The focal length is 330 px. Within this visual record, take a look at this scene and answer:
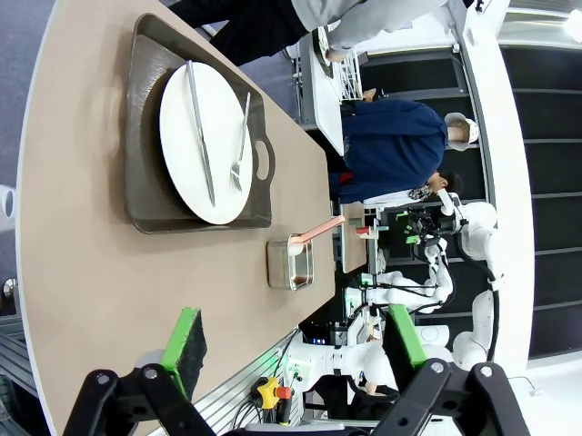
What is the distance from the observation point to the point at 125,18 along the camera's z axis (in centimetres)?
33.2

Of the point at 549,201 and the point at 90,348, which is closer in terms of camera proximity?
the point at 90,348

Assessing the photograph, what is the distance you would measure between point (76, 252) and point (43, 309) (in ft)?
0.23

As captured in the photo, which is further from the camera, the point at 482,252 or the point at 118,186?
the point at 482,252

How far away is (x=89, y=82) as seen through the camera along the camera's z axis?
0.29m

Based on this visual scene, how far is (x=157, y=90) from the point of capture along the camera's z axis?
400mm

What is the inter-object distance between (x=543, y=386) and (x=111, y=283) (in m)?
4.32

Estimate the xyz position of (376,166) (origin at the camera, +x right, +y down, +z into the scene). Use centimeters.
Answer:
(54.5, -35.3, 200.1)

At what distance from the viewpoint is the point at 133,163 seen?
359mm

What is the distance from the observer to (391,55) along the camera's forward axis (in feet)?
13.71

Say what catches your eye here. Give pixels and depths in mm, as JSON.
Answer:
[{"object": "table", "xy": [101, 273], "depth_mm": 308}]

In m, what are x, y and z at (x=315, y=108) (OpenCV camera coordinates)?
(0.106, -0.483, 1.333)

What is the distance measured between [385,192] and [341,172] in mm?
319

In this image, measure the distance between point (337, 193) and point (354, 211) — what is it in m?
0.51

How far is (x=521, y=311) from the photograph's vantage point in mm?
3324

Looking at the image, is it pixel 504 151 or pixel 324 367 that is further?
pixel 504 151

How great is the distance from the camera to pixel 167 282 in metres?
0.41

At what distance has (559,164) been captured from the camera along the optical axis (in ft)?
10.42
